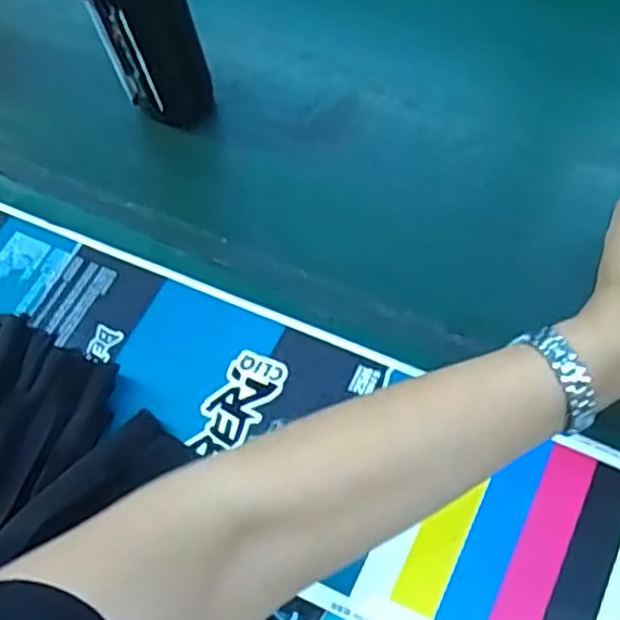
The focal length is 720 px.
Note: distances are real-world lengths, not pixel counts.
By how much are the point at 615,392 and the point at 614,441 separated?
82 millimetres

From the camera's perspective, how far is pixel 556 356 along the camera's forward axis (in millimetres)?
335

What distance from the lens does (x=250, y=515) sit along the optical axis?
0.943 feet

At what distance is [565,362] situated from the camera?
1.093 ft

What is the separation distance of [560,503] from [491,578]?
60 millimetres

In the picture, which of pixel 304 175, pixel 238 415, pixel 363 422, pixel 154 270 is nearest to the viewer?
pixel 363 422

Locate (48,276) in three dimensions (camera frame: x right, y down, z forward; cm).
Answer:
(-17.8, -2.1, 50.8)

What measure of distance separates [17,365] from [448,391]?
10.06 inches

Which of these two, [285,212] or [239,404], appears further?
[285,212]

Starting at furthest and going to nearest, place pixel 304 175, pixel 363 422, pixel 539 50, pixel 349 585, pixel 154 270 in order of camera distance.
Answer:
pixel 539 50 > pixel 304 175 > pixel 154 270 > pixel 349 585 > pixel 363 422

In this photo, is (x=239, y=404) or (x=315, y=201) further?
(x=315, y=201)

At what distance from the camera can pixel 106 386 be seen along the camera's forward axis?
1.467 feet

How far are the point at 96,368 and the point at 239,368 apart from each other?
0.285 feet

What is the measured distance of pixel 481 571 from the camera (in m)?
0.387

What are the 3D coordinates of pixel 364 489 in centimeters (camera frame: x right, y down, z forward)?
(2.4, 8.0, 31.1)

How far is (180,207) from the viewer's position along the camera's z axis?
0.545 m

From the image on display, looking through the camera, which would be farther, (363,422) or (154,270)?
(154,270)

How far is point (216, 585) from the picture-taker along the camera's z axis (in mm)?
274

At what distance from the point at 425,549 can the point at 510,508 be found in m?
0.055

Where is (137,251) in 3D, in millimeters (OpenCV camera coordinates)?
(-118, -39, 511)

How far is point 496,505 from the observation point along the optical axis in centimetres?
40.3

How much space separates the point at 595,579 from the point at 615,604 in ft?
0.052

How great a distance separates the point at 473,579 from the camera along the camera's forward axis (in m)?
0.385
